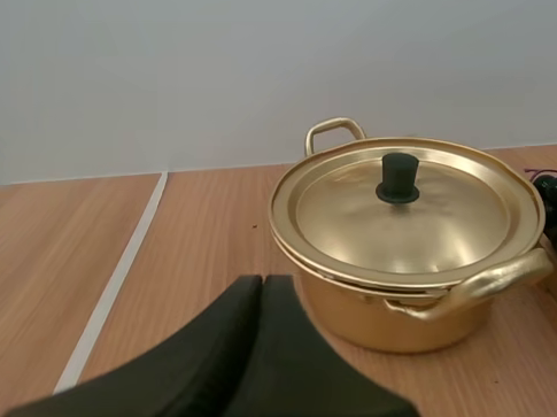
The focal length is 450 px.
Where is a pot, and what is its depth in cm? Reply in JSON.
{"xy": [408, 231], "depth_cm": 25.6}
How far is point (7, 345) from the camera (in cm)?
29.5
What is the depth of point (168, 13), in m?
0.412
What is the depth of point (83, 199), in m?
0.457
